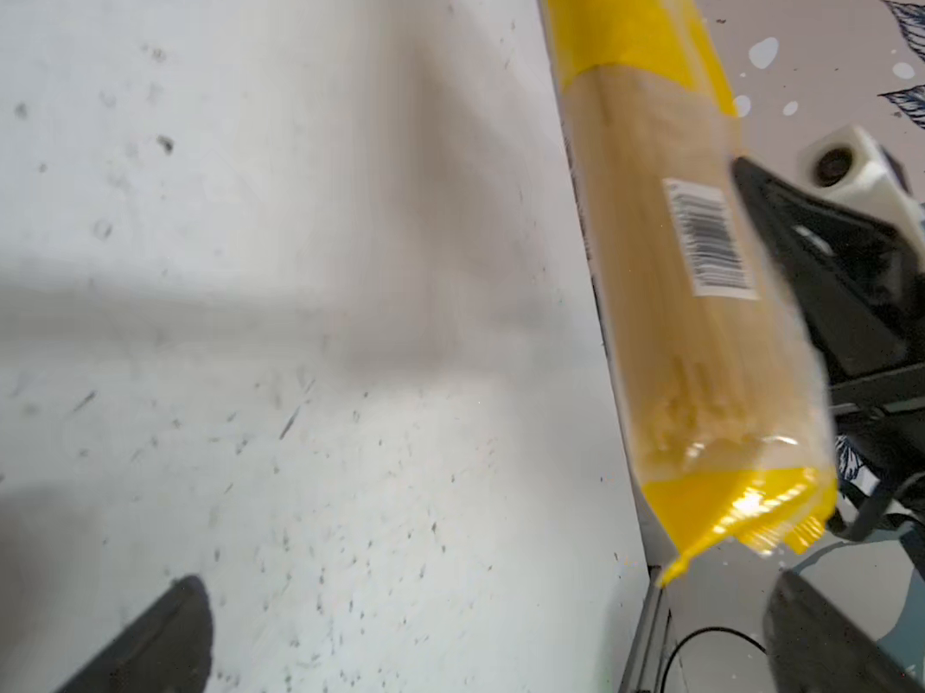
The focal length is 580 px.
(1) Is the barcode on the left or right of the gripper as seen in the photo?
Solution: right
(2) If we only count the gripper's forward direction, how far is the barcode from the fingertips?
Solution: 0.107 m
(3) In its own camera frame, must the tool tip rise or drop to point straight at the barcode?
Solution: up
